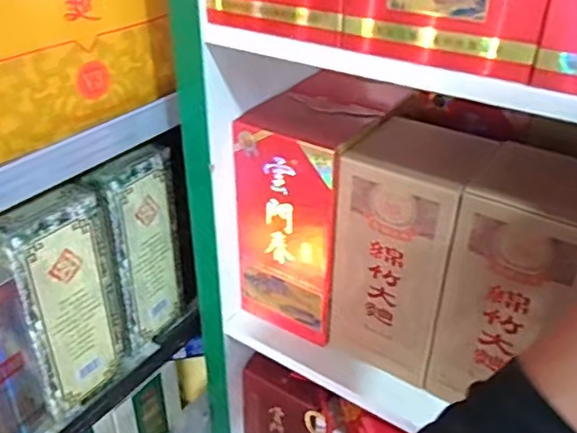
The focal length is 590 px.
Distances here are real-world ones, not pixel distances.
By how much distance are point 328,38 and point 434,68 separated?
97 mm

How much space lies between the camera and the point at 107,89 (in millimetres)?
622

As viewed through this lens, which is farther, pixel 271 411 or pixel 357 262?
pixel 271 411

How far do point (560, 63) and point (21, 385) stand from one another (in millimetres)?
630

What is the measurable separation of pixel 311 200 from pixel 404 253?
0.114 metres

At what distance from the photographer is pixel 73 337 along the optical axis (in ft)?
2.244

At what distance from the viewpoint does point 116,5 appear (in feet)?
1.950

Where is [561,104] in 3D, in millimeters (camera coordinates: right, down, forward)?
(189, -78, 415)

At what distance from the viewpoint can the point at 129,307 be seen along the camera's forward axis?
76.3 cm

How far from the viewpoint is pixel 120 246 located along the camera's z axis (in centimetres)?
71.5

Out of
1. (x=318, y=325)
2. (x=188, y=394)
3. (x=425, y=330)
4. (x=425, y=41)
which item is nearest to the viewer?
(x=425, y=41)

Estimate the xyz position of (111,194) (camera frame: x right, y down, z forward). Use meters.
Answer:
(-0.207, -0.025, 0.675)

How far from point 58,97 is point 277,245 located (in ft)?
0.961

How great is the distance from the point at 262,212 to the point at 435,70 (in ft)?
0.971

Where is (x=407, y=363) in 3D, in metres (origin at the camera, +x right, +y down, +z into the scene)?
(0.137, 0.170, 0.683)

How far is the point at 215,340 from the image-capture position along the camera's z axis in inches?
30.76

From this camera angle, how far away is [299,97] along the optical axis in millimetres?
699

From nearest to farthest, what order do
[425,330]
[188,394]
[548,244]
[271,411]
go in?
1. [548,244]
2. [425,330]
3. [271,411]
4. [188,394]

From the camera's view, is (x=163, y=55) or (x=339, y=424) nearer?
(x=163, y=55)

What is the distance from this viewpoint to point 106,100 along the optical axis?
62.7 centimetres

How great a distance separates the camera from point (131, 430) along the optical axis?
95.2 cm

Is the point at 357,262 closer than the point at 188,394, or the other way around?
the point at 357,262

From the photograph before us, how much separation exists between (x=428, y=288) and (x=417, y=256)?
0.039 m
